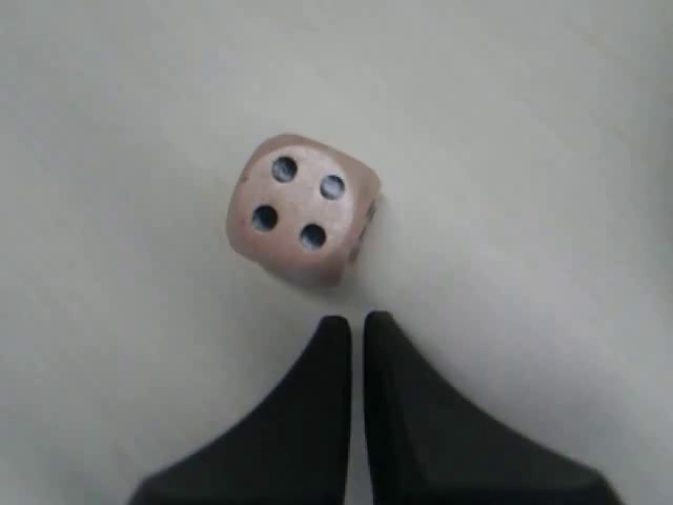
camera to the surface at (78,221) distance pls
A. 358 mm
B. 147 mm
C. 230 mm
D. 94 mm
B
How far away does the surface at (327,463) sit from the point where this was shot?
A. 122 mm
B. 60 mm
B
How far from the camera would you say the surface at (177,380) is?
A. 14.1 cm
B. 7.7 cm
A
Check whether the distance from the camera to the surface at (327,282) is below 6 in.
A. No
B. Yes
B
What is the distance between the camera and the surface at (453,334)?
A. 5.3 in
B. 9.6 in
A
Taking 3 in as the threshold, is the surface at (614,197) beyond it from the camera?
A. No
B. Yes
B
